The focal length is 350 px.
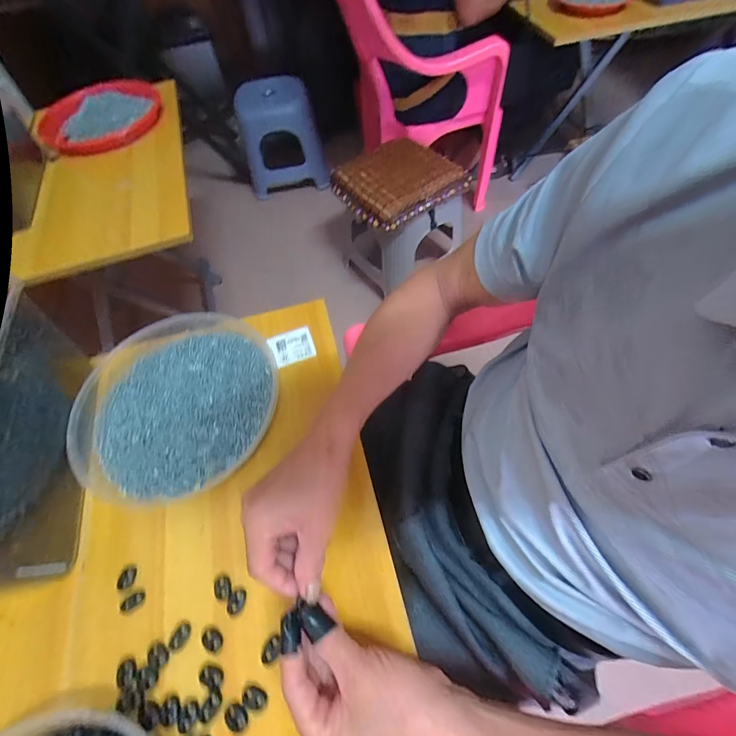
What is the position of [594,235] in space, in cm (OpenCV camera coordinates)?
(15.8, -9.3, 24.1)

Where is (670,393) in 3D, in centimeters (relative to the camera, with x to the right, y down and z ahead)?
(17.3, 1.4, 19.9)

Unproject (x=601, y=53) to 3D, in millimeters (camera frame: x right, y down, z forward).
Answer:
(782, -1051, 1137)

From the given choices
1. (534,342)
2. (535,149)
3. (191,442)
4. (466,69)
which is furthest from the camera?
(535,149)

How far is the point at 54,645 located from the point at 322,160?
135.1cm

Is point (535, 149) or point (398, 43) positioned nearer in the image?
point (398, 43)

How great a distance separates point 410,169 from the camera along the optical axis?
898 mm

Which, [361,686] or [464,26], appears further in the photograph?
[464,26]

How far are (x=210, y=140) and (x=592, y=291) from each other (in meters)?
1.437

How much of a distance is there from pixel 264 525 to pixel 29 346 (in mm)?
356

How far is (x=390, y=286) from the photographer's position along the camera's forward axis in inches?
45.34

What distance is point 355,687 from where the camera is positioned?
0.241m

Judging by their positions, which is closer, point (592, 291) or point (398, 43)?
point (592, 291)

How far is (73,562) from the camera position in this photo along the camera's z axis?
363mm

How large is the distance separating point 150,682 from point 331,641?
0.599ft

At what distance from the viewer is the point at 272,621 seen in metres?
0.327

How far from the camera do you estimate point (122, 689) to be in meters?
0.311

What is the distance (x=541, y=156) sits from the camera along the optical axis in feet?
4.318

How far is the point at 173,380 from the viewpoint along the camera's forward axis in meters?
0.436

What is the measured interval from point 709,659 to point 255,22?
6.379 ft

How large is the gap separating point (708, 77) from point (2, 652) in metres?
0.693

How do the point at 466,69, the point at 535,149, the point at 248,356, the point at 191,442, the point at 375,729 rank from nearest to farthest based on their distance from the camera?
the point at 375,729, the point at 191,442, the point at 248,356, the point at 466,69, the point at 535,149

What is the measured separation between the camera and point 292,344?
18.58 inches
